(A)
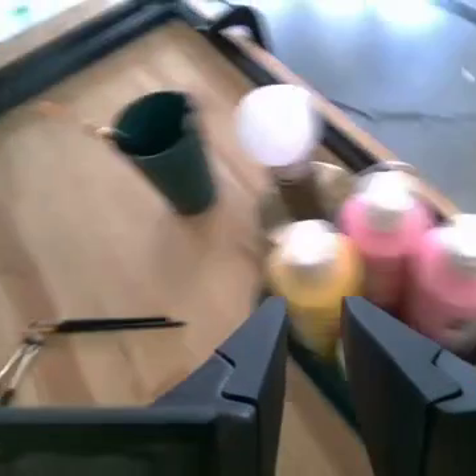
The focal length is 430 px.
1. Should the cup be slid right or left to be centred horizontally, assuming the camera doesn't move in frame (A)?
right
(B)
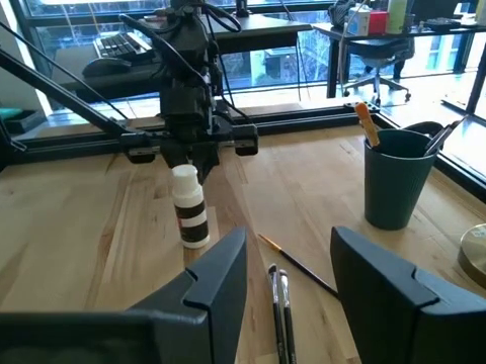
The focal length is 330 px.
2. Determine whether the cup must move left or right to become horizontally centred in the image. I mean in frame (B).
left
